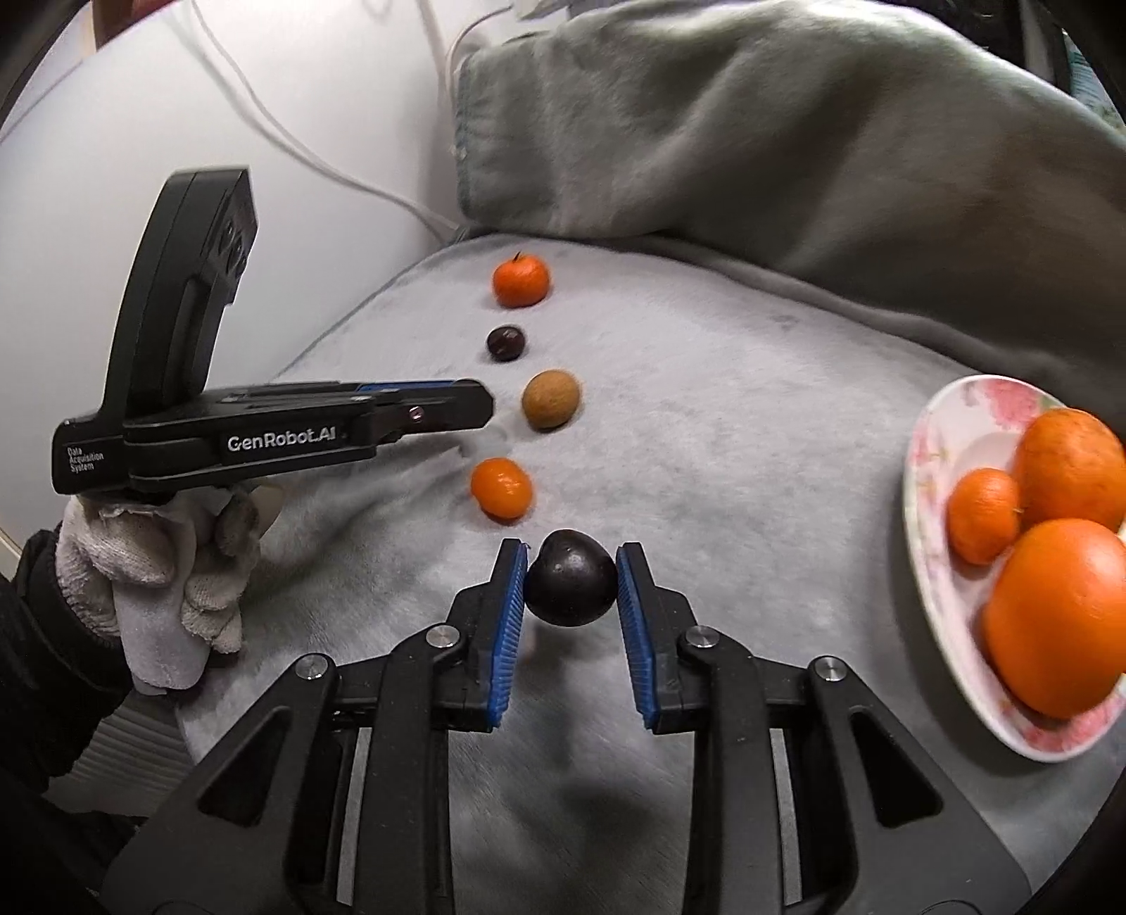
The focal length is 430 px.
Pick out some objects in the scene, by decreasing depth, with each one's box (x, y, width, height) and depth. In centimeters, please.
- brown round fruit: [492, 253, 59, 55], 28.0 cm
- brown round fruit: [521, 370, 60, 61], 20.1 cm
- gray blanket: [181, 3, 945, 912], 16.7 cm

